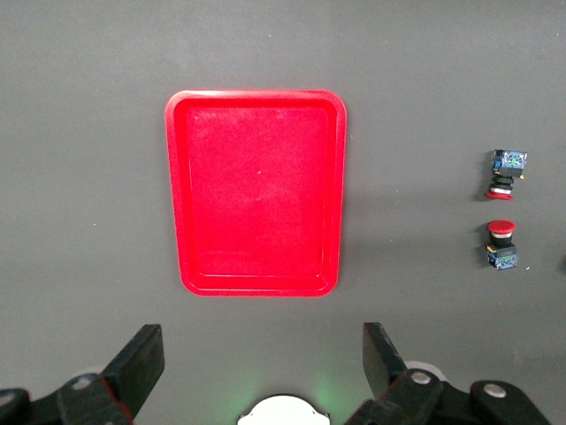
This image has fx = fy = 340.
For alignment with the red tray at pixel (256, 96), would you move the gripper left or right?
Pretty sure it's left.
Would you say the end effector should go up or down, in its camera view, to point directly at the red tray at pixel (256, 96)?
Needs to go up.
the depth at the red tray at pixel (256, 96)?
Roughly 49.7 cm from the viewpoint.
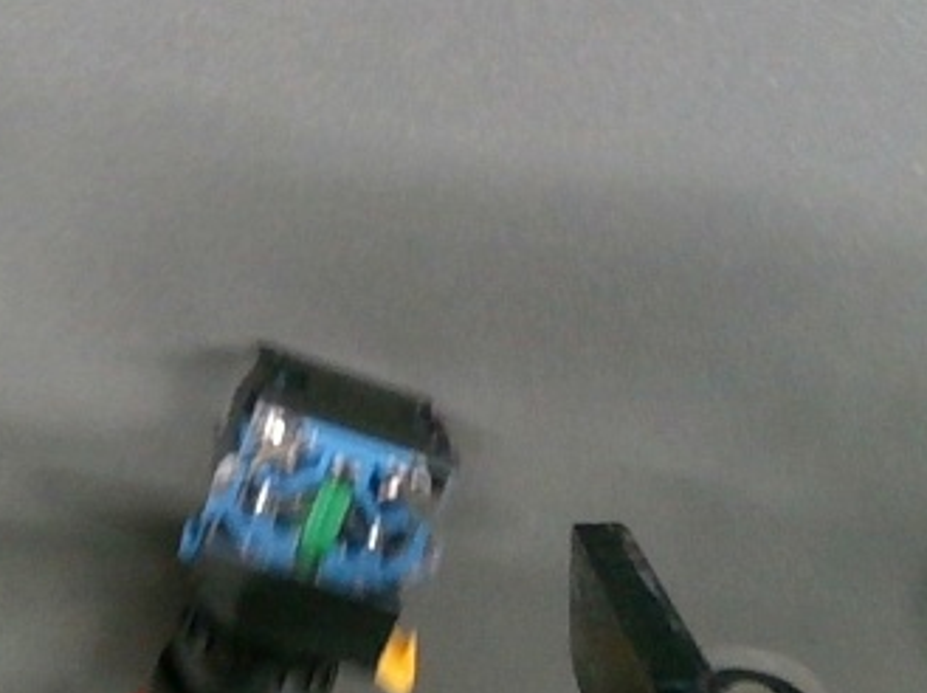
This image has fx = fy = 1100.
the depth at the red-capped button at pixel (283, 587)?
Roughly 16.6 cm from the viewpoint.
